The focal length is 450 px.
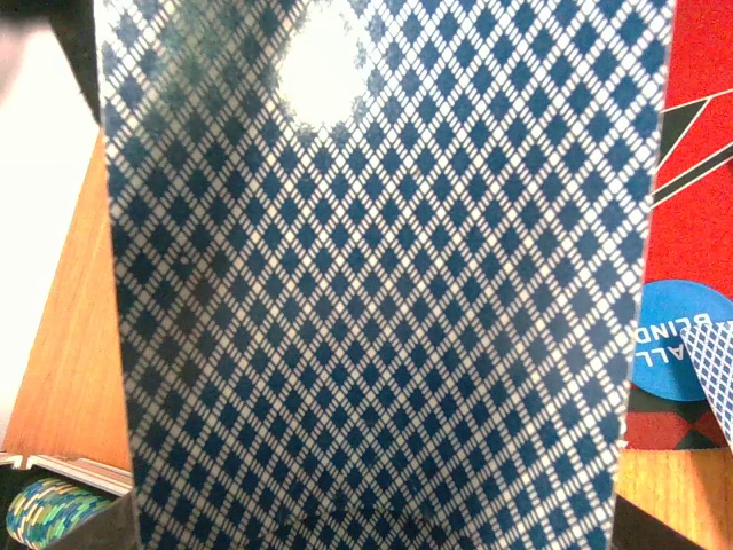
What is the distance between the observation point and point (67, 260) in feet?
1.337

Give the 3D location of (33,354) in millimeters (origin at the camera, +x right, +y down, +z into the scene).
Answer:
(-293, 70, 395)

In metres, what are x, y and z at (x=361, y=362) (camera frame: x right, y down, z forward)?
(0.000, 0.011, 0.056)

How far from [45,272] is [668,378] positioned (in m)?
0.490

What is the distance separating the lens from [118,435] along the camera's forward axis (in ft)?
1.045

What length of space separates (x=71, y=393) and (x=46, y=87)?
0.927ft

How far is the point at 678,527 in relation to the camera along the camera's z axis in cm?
16.8

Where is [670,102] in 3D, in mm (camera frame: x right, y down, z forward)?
(143, -81, 205)

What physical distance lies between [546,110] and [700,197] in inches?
7.46

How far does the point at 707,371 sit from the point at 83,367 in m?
0.404

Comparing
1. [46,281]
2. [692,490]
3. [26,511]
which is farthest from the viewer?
[46,281]

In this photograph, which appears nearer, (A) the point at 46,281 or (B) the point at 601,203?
(B) the point at 601,203

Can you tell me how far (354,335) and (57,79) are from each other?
0.505m

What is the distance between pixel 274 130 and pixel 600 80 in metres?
0.036

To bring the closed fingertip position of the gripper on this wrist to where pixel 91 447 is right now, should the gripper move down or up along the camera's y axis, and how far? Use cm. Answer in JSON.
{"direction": "down", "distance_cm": 9.2}

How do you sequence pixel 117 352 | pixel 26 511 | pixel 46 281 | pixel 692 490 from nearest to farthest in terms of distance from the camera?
pixel 692 490
pixel 26 511
pixel 117 352
pixel 46 281

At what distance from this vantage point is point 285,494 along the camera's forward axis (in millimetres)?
58

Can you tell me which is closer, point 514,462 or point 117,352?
point 514,462

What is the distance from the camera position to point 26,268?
407 mm

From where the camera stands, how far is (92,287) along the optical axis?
37.9 centimetres

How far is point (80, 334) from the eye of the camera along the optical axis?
37.0cm

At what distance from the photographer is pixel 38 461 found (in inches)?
11.84

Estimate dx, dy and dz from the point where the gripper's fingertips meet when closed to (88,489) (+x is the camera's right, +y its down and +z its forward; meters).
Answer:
(-0.176, 0.101, 0.187)

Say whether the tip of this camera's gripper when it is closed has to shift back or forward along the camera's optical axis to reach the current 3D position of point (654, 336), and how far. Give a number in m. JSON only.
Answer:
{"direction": "forward", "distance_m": 0.087}

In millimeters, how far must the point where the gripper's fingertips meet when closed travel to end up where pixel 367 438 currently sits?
41

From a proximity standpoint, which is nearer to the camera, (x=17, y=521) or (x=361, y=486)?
(x=361, y=486)

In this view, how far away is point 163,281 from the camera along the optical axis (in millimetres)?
53
